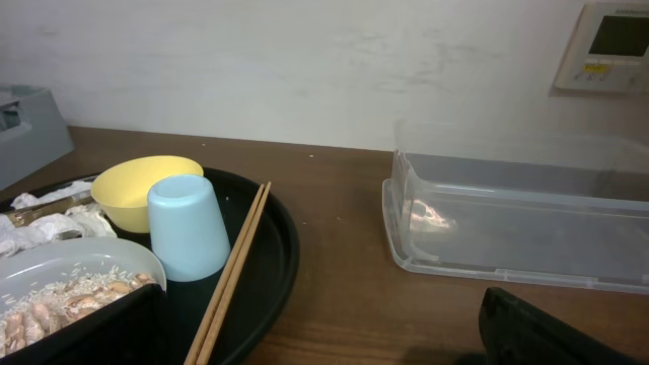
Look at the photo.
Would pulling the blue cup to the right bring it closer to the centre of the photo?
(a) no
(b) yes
(b) yes

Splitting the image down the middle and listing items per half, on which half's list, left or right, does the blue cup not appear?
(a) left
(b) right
(b) right

